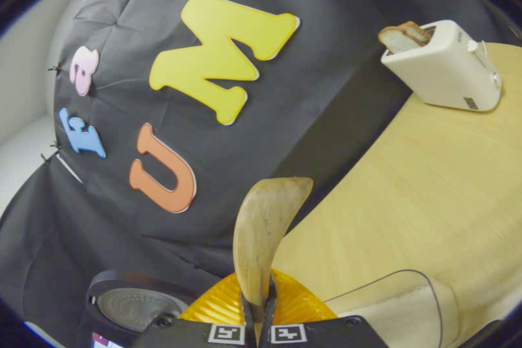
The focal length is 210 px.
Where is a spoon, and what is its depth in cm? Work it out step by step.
Location: (265, 229)
Edges: (235, 224), (280, 242)
Apparent size = sqrt((280 - 235)^2 + (242 - 224)^2) = 48 px
Real size ≈ 2.4 cm
Depth = focal length * real size / apparent size = 210 * 2.4 / 48 = 10.5 cm
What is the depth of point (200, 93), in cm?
49.4
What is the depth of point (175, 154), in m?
0.636
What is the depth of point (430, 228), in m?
0.249
